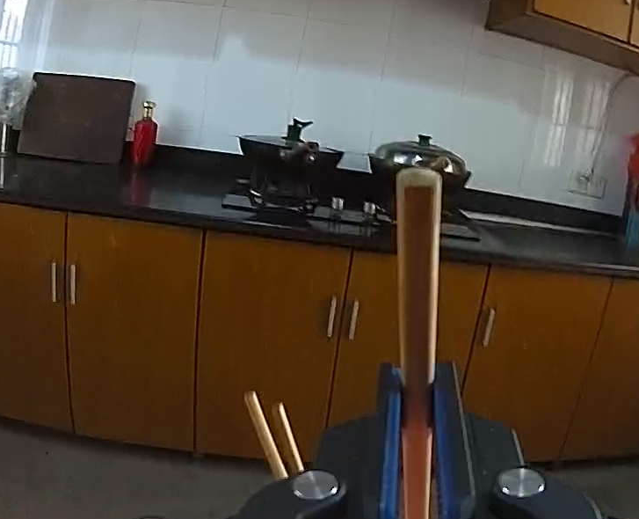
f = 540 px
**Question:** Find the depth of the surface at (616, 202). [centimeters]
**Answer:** The depth is 201 cm.

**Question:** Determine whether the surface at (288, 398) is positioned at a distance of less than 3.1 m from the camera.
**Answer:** yes

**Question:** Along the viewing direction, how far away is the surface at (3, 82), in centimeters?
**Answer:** The depth is 164 cm.

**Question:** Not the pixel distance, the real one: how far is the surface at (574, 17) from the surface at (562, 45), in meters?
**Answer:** Looks like 0.30 m.

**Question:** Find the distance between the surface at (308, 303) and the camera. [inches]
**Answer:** Roughly 56 in.

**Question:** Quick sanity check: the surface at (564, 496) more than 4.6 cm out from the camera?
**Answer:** yes

